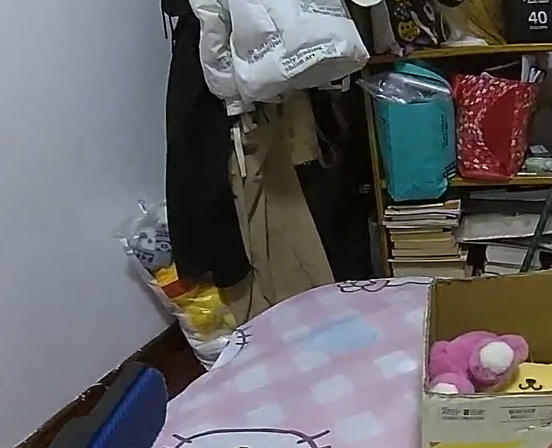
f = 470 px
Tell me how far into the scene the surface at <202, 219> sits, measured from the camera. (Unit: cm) 113.8
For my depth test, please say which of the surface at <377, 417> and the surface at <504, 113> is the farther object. surface at <504, 113>
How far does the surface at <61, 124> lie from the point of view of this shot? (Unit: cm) 107.6
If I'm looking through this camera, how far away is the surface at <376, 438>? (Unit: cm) 36.0
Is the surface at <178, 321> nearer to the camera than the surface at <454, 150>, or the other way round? surface at <454, 150>
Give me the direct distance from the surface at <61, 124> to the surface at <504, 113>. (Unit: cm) 106.8
